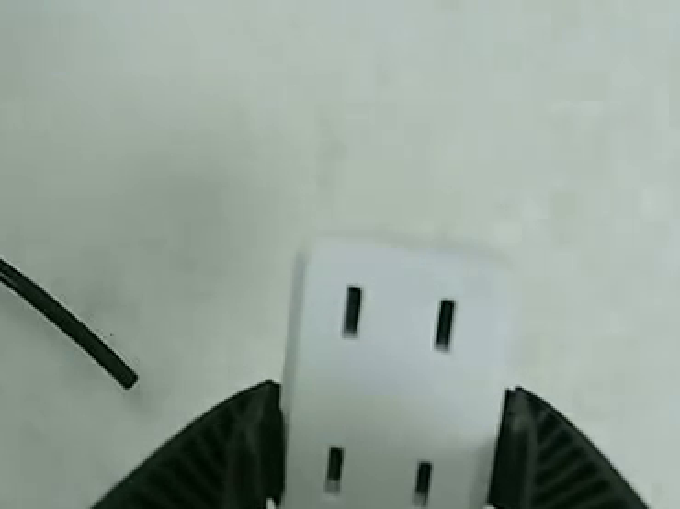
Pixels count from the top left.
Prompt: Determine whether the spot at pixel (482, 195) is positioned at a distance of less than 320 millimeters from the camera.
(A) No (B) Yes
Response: B

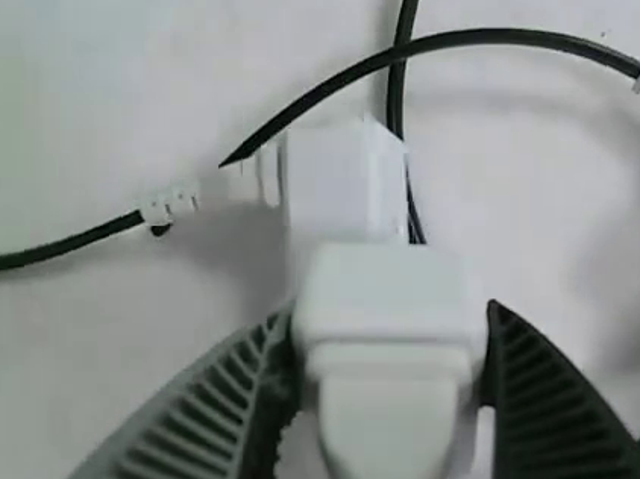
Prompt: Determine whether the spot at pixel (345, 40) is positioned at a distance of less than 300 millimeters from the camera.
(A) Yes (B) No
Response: A

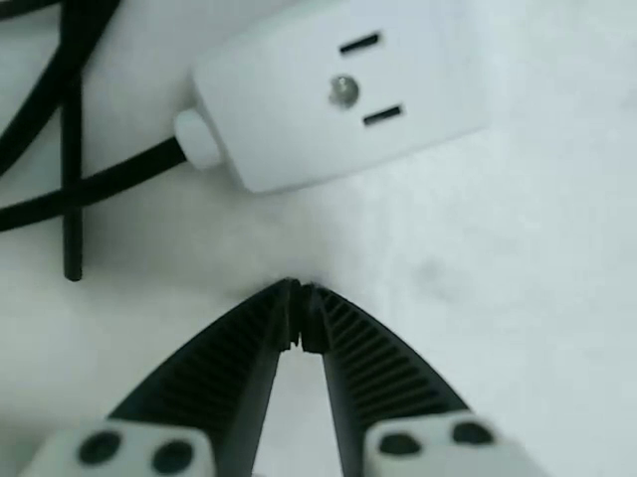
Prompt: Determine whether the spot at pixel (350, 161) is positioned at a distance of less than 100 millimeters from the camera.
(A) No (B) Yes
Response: B

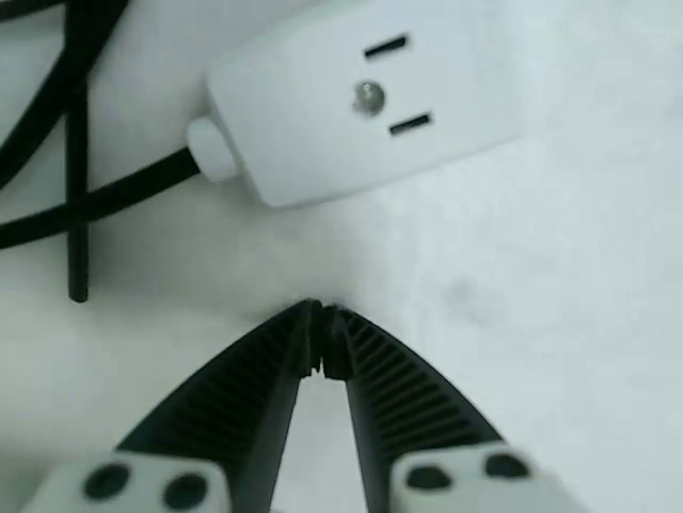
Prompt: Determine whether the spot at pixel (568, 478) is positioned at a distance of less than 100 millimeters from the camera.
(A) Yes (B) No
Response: B

